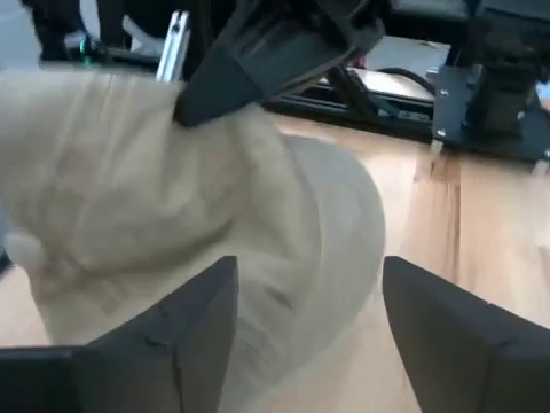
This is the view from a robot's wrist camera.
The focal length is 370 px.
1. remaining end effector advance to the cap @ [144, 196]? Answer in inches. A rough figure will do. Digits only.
2
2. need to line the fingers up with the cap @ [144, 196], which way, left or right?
left
